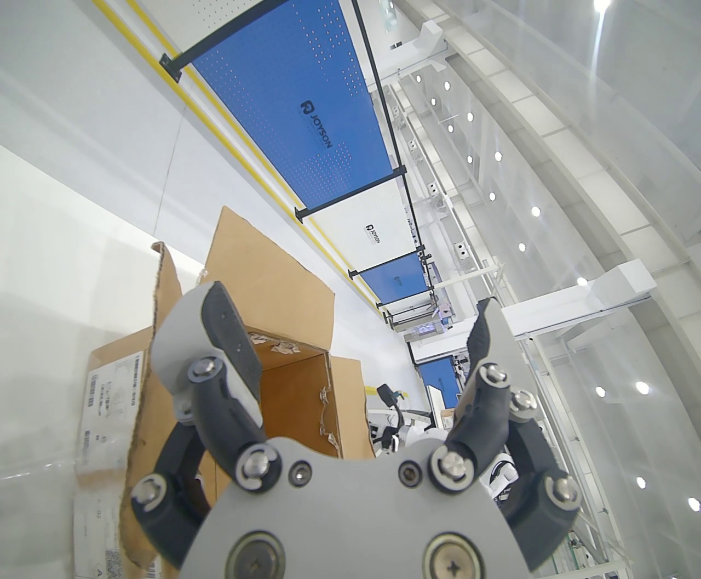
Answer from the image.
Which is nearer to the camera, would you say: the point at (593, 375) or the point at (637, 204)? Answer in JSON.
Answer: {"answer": "point at (637, 204)"}
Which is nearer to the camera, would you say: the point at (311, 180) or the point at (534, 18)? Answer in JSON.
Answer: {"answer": "point at (311, 180)"}
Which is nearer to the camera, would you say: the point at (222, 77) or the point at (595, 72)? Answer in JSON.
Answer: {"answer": "point at (222, 77)"}
